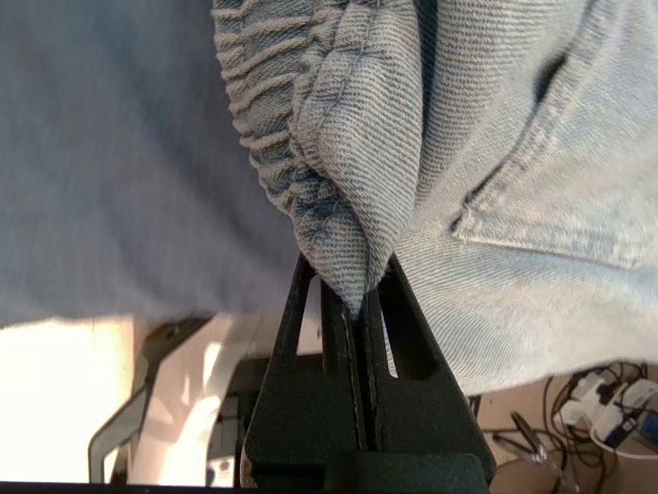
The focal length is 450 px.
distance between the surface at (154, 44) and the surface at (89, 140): 3.6 cm
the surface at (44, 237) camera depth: 14.8 cm
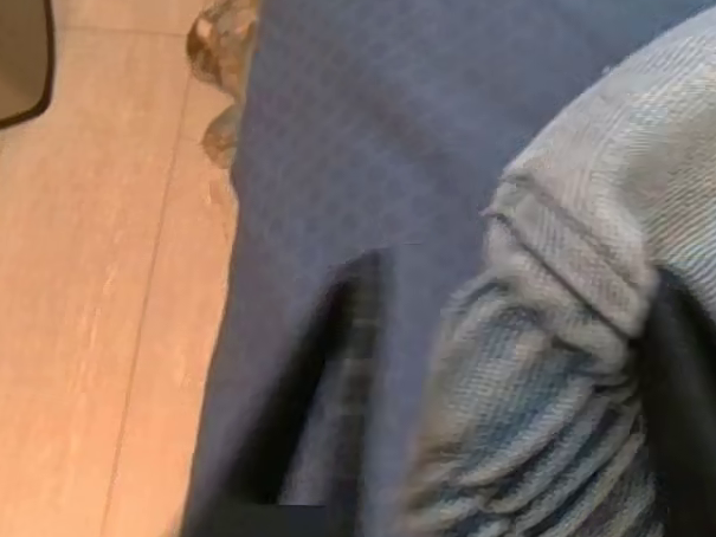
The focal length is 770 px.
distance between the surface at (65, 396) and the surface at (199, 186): 26.7 cm
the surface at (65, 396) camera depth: 85.3 cm
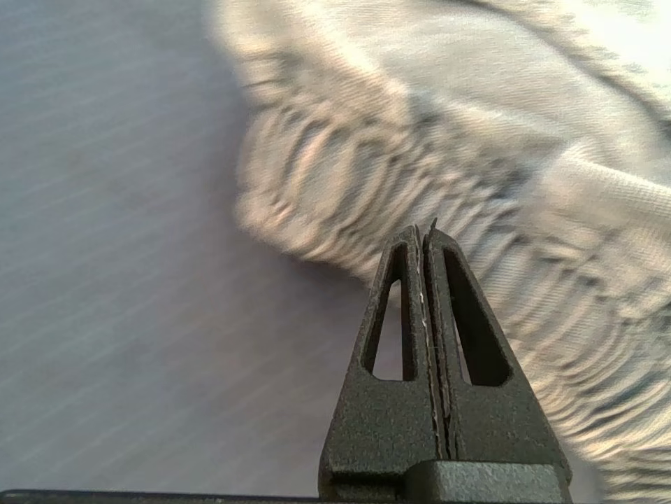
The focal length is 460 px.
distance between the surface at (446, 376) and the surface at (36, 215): 14.9 cm
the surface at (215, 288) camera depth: 16.4 cm
